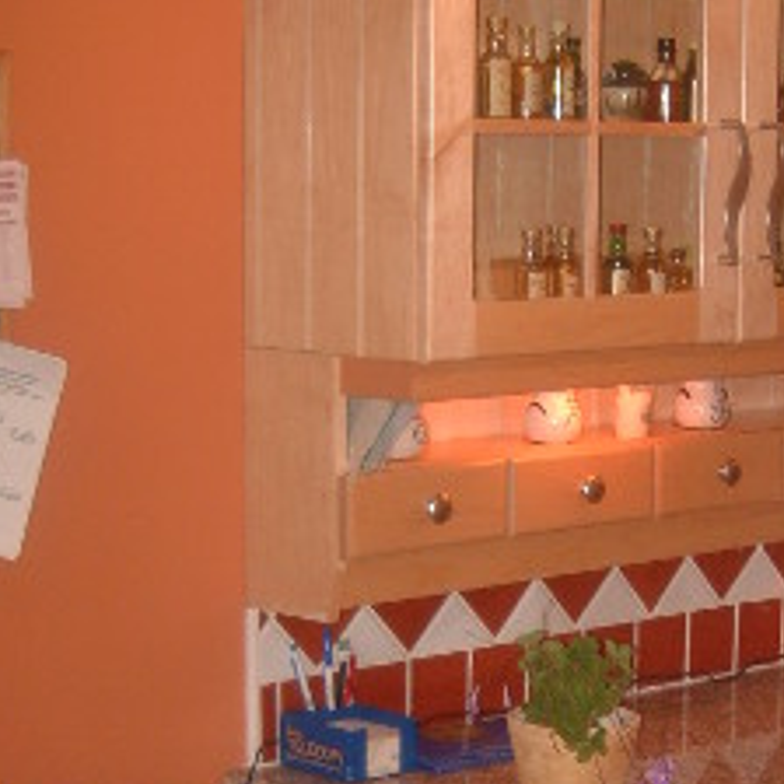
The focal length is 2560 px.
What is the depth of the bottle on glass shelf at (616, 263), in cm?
328.9
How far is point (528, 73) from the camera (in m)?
3.137
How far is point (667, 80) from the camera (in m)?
3.311
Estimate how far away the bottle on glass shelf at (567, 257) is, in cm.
322.5
